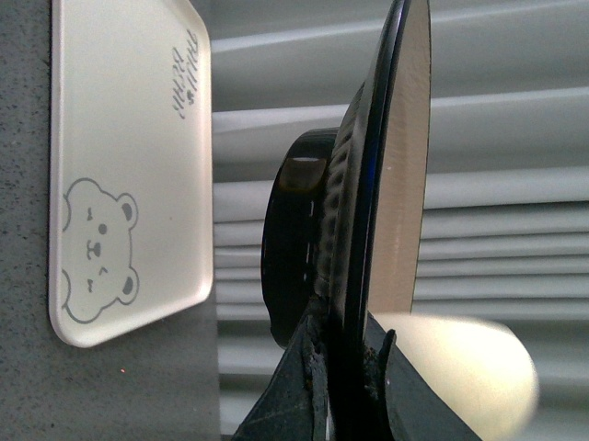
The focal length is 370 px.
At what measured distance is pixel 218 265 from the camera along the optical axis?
566 mm

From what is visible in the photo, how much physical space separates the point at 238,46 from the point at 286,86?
0.093 m

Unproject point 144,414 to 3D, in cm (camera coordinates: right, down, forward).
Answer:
(-14.9, 18.8, 35.9)

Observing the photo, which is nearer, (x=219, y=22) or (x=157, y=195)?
(x=157, y=195)

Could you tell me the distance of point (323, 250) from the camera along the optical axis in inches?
4.48

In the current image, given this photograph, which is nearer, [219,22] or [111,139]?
[111,139]

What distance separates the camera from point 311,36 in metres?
0.529

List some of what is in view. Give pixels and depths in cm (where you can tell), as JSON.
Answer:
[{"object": "blurred pale mound", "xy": [460, 368]}, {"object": "tray", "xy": [130, 138], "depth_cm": 34.9}]

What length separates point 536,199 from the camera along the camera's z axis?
46.4 centimetres

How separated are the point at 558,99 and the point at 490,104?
0.083 metres

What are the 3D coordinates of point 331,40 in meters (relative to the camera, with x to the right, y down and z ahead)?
(0.053, -0.267, 0.527)

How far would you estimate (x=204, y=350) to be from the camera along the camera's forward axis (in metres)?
0.514

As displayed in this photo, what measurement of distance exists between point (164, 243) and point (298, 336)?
35.8cm

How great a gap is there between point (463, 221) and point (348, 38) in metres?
0.305

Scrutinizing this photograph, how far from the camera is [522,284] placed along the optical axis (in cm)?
48.1

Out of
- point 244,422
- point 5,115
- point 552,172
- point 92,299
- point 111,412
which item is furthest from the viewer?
point 552,172

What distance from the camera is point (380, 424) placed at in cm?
6.1

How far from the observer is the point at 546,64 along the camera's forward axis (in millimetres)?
476
